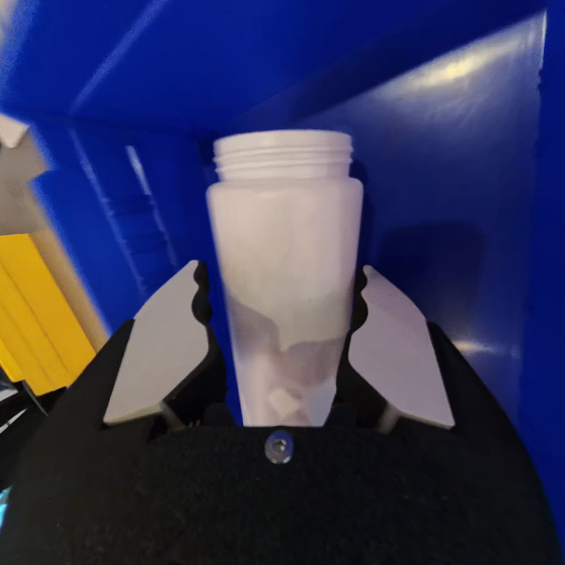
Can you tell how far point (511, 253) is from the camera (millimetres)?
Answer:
~113 millimetres
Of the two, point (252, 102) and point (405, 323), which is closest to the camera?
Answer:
point (405, 323)
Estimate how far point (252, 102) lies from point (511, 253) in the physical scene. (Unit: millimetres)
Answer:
~159 millimetres
